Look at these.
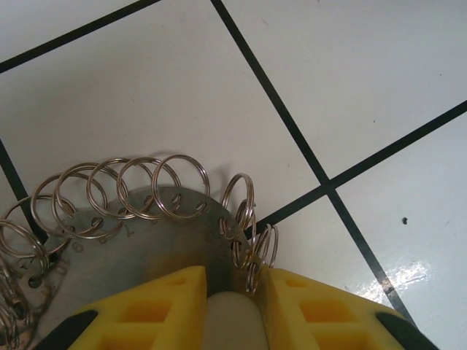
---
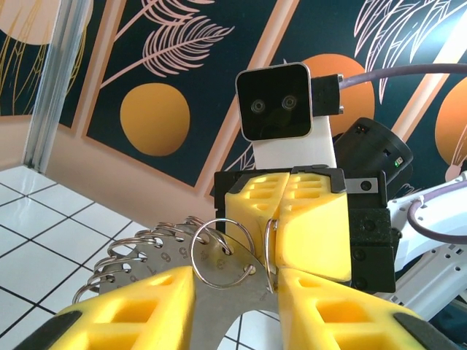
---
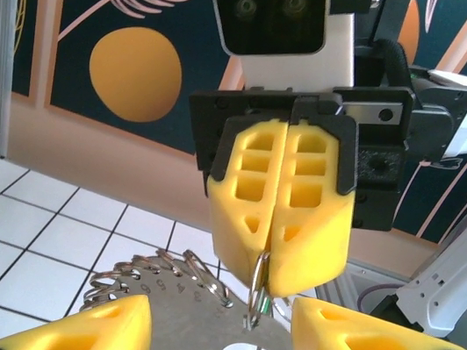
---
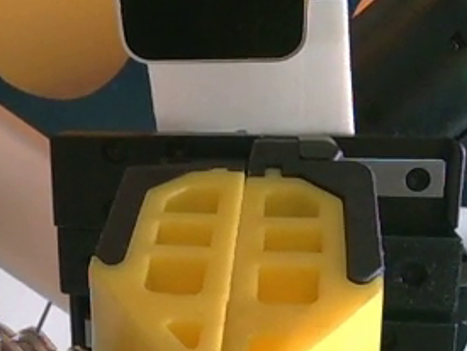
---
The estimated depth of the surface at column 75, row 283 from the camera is 17.7 centimetres.
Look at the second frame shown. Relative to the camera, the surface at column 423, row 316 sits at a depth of 38.3 centimetres.
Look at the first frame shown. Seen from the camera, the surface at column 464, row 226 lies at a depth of 11.1 centimetres.
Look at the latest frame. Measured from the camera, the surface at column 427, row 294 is 17.1 centimetres away.
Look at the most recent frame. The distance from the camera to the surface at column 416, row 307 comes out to 17.1 centimetres.
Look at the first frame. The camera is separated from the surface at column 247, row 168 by 10.9 centimetres.
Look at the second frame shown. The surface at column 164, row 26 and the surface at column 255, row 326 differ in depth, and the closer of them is the surface at column 255, row 326.
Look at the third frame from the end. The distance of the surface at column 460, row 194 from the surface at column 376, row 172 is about 22.8 centimetres.
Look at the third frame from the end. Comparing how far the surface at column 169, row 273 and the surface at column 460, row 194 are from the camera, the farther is the surface at column 460, row 194.
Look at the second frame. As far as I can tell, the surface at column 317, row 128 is 17.6 centimetres from the camera.
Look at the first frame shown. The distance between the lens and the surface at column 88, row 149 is 10.7 centimetres.
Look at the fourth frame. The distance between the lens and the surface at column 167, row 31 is 16.0 centimetres.
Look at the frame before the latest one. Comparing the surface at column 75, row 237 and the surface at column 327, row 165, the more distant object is the surface at column 75, row 237.
